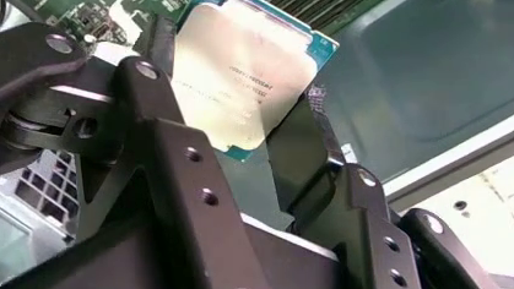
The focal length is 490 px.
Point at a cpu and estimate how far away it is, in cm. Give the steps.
Position in the image: (253, 69)
Opposite edges: (175, 35), (292, 104)
Size in pixels = √((292 - 175)² + (104 - 35)²) = 136 px
True size ≈ 4.2 cm
Depth = focal length · true size / size in pixels = 490 · 4.2 / 136 = 15.1 cm
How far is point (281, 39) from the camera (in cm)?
13.9
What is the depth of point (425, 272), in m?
0.10
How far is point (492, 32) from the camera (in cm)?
24.0
